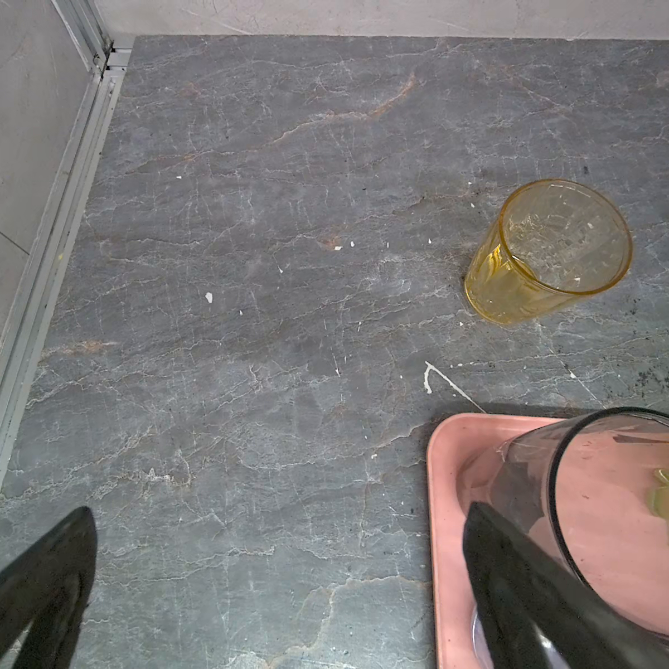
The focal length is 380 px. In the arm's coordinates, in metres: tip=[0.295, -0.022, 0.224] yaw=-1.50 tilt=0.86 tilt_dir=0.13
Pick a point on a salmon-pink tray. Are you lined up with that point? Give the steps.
Salmon-pink tray: at (476, 428)
Spot straight below the gripper: (298, 500)
Gap right in the picture ≈ 0.142 m
Gap up in the picture ≈ 0.047 m
Picture right, in the arm's axes = (cos(yaw), sin(yaw)) = (cos(-1.50), sin(-1.50)) = (0.071, -0.997)
Picture up, in the arm's axes = (-sin(yaw), cos(yaw)) = (0.997, 0.071)
Move = gap right × picture right + gap up × picture up = 0.142 × (0.071, -0.997) + 0.047 × (0.997, 0.071) = (0.057, -0.138) m
Target = tip + move = (0.295, -0.022) + (0.057, -0.138) = (0.352, -0.160) m
Distance to move = √(0.057² + (-0.138)²) = 0.149 m
Lined up (within 0.02 m)? 0.149 ≥ 0.02, so no
